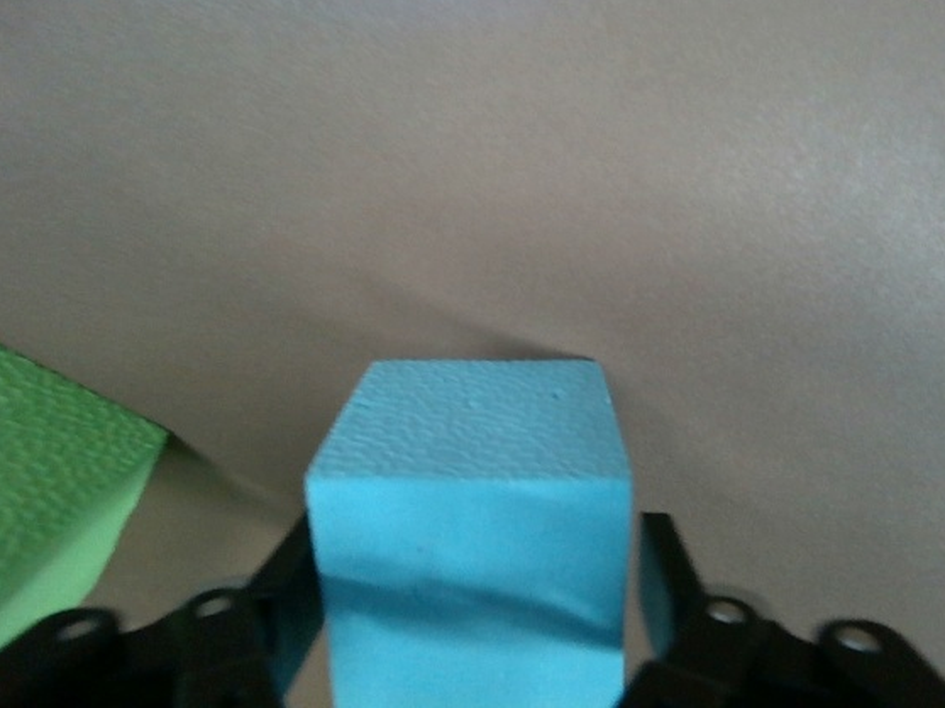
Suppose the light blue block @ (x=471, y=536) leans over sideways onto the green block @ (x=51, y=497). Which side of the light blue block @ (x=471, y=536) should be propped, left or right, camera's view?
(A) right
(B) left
B
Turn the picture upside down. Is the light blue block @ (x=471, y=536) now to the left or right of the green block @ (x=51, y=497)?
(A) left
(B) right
A
